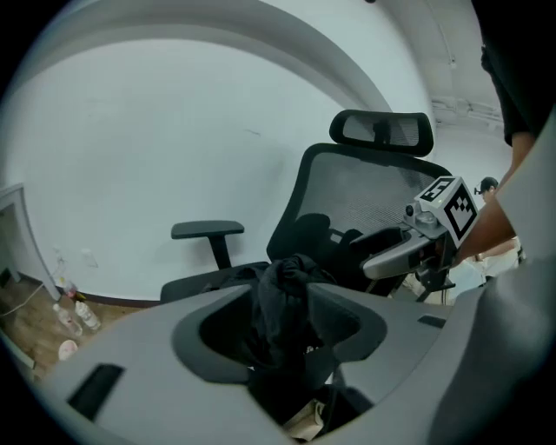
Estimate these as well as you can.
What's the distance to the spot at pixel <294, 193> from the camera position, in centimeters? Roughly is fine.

52 cm

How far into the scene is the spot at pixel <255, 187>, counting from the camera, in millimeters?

536 mm

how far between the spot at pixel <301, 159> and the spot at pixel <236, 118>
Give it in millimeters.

299 mm

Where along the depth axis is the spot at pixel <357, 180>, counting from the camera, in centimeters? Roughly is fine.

37 cm

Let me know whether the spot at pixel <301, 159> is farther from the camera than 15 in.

yes

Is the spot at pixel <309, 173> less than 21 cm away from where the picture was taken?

no

